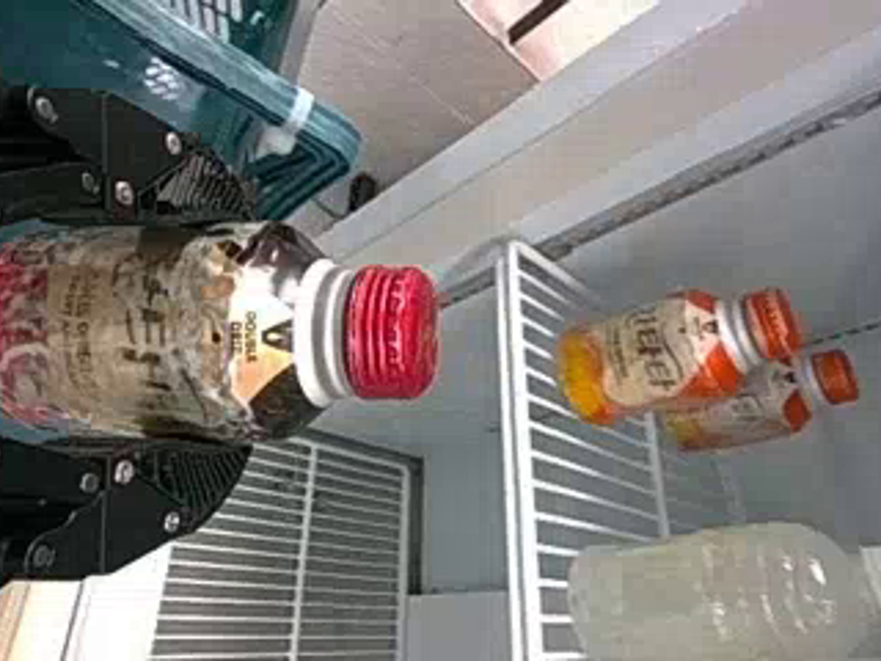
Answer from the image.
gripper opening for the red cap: 0.027 metres
